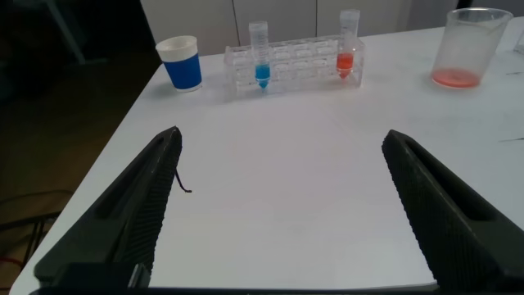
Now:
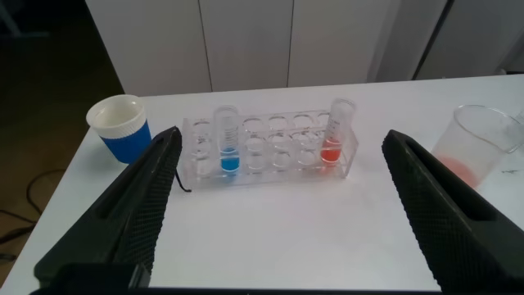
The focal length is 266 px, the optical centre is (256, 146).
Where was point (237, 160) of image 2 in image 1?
[268, 68]
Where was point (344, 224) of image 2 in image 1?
[357, 109]
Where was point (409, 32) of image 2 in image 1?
[433, 10]
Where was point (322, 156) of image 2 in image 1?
[337, 63]
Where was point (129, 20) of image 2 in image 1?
[177, 22]
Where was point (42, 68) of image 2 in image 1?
[103, 85]
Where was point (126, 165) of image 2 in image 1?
[182, 91]
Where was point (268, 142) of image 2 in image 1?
[291, 53]
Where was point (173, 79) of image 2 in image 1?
hidden
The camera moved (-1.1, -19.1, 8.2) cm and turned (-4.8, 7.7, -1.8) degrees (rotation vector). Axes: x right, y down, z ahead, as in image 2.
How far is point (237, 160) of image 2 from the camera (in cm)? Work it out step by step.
In image 1: (268, 68)
Lens distortion: small
Without the rotation = (268, 68) rotated by (4.8, -7.7, 1.8) degrees = (235, 43)
Disparity in y = 43 - 160 = -117 px
Pixels from centre = 43 - 146 = -103 px
Depth = (focal length * move down - pixels from centre * move ahead) / disparity = (266 * (-19.1) - (-103) * 8.2) / (-117) = (-5080.6 - (-844.6)) / (-117) = -4236 / (-117) = 36.2 cm
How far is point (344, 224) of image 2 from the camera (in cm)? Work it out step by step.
In image 1: (357, 109)
Lens distortion: small
Without the rotation = (357, 109) rotated by (4.8, -7.7, 1.8) degrees = (320, 91)
Disparity in y = 91 - 224 = -133 px
Pixels from centre = 91 - 146 = -55 px
Depth = (focal length * move down - pixels from centre * move ahead) / disparity = (266 * (-19.1) - (-55) * 8.2) / (-133) = (-5080.6 - (-451)) / (-133) = -4629.6 / (-133) = 34.8 cm
